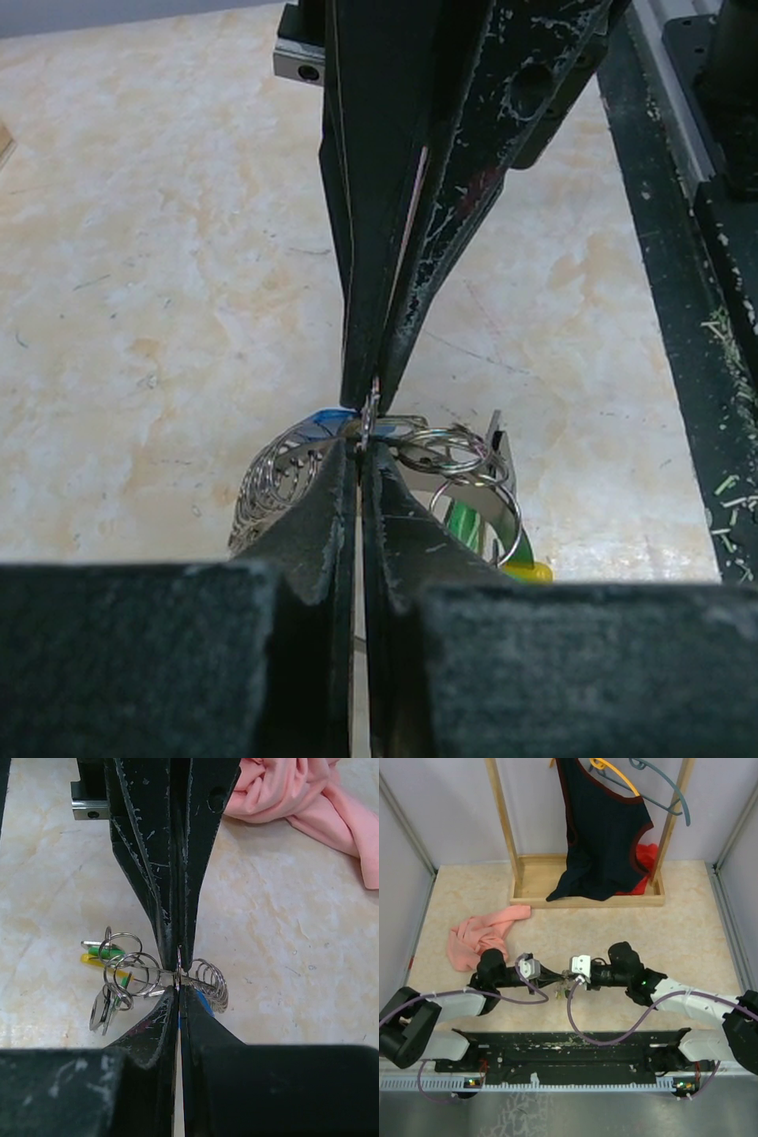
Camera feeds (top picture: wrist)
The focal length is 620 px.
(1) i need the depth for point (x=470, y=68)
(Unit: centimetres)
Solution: Approximately 11.1 centimetres.
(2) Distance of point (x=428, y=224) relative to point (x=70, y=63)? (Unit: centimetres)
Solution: Looks like 60.6 centimetres.
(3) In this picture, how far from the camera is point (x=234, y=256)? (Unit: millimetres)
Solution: Point (x=234, y=256) sits about 381 millimetres away.
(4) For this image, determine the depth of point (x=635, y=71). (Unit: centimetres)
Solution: Approximately 46.7 centimetres.
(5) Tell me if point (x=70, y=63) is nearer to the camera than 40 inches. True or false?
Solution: True.
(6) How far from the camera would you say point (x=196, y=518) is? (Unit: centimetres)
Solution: Roughly 28.0 centimetres from the viewpoint.
